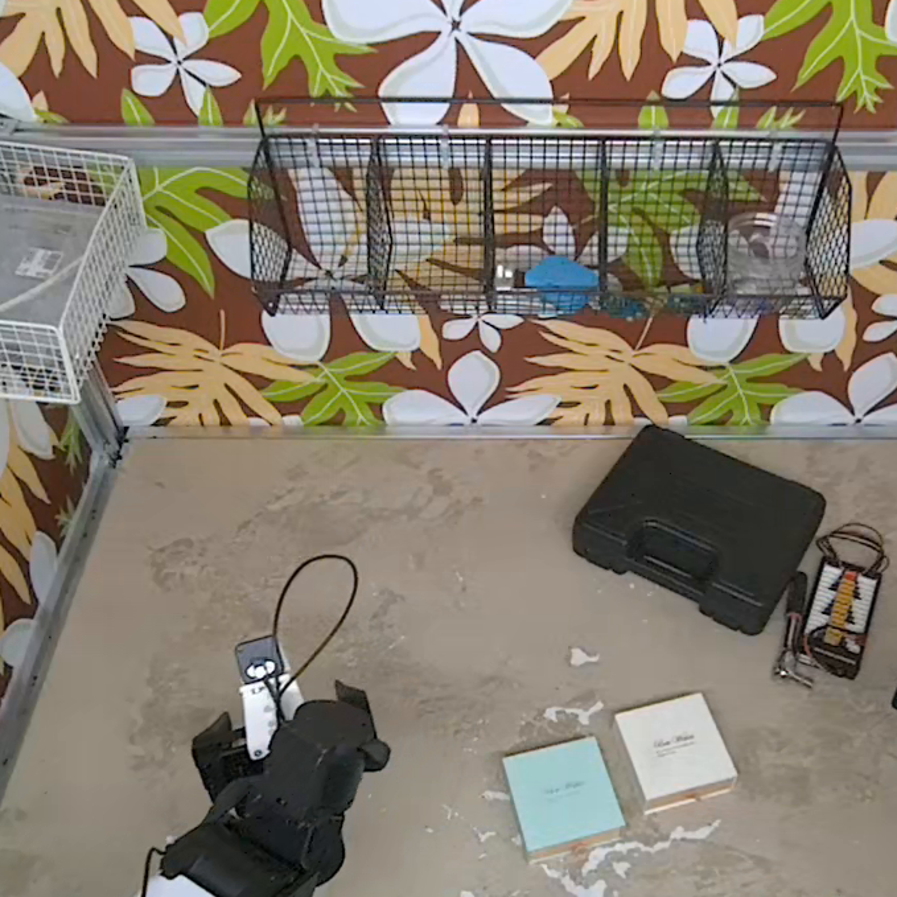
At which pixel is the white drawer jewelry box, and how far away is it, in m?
(675, 748), 0.924 m
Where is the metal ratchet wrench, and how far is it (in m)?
(793, 665), 1.003 m
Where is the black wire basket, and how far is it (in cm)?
(407, 210), 100.1 cm
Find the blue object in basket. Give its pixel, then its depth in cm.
(562, 283), 95.6 cm
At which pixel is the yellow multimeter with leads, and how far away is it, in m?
(844, 595), 1.060 m
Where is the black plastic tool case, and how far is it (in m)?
(728, 534), 1.064 m
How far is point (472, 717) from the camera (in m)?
0.98
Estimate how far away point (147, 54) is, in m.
0.90
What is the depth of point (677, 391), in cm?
123.0
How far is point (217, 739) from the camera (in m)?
0.76
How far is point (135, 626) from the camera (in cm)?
106.6
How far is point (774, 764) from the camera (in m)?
0.95
